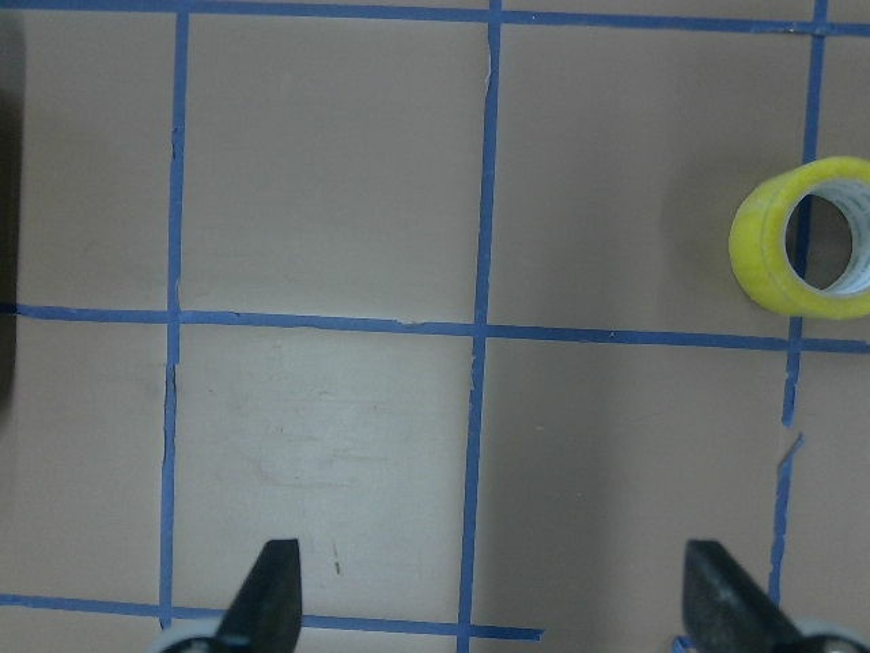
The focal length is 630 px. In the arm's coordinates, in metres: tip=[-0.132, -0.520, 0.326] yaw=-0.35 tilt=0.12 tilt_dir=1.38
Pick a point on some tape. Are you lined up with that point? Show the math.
Tape: at (755, 245)
Where the gripper would land: (466, 403)
Error right in the image ≈ 0.204 m
Error up in the image ≈ 0.113 m
Image right, in the arm's axes = (cos(yaw), sin(yaw)) = (cos(-0.35), sin(-0.35)) = (0.939, -0.343)
Image up, in the arm's axes = (-sin(yaw), cos(yaw)) = (0.343, 0.939)
Move = error right × image right + error up × image up = 0.204 × (0.939, -0.343) + 0.113 × (0.343, 0.939) = (0.230, 0.036) m
Target = tip + move = (-0.132, -0.520) + (0.230, 0.036) = (0.098, -0.484) m
Distance to move = √(0.230² + 0.036²) = 0.233 m
Lined up (within 0.02 m)? 0.233 ≥ 0.02, so no
